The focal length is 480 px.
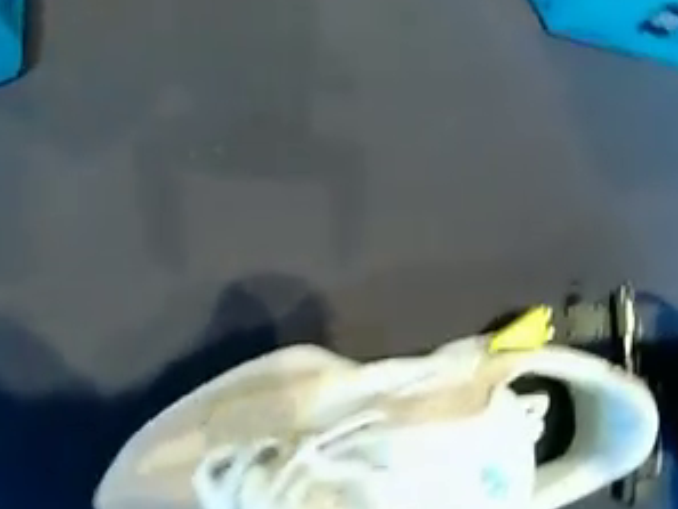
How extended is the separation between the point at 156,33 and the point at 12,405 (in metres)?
0.256

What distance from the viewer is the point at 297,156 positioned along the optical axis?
293 mm

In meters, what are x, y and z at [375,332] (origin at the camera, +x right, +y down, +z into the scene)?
(0.022, 0.046, 0.284)

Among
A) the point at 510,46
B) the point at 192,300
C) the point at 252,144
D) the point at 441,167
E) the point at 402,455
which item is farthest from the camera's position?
the point at 510,46

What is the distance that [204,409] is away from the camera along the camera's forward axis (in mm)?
212

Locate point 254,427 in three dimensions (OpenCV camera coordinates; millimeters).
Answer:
(-37, 76, 199)

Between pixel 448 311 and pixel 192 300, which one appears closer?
pixel 192 300

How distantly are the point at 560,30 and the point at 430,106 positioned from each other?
0.570ft

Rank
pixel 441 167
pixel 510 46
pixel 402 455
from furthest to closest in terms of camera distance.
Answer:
pixel 510 46 > pixel 441 167 > pixel 402 455

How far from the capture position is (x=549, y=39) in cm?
36.8

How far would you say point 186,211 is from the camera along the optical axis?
0.889 feet

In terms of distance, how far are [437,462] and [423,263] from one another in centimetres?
14.6

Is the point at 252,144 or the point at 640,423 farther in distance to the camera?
the point at 252,144

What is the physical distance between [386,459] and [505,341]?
122 mm

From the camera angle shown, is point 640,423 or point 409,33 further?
point 409,33

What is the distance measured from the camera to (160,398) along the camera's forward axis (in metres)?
0.249

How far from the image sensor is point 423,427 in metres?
0.175

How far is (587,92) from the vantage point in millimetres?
367

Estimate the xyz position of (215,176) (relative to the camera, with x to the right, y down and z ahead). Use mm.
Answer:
(-71, -48, 279)

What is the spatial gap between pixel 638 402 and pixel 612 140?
25.7cm

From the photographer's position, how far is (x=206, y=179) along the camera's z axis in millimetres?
277

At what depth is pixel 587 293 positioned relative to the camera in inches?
12.96

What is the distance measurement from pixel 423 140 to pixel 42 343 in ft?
0.883
